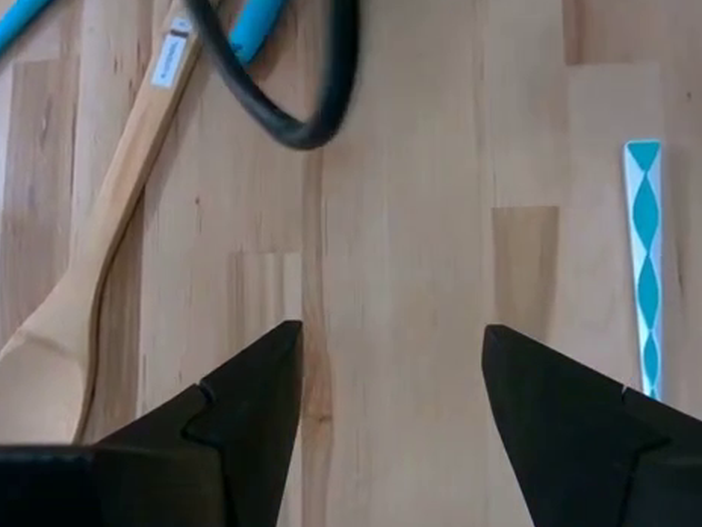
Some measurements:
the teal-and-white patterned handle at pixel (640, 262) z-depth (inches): 8.6
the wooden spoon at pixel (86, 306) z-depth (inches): 10.2
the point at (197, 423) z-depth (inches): 2.5
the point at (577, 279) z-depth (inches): 9.0
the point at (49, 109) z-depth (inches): 11.0
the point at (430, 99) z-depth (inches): 9.8
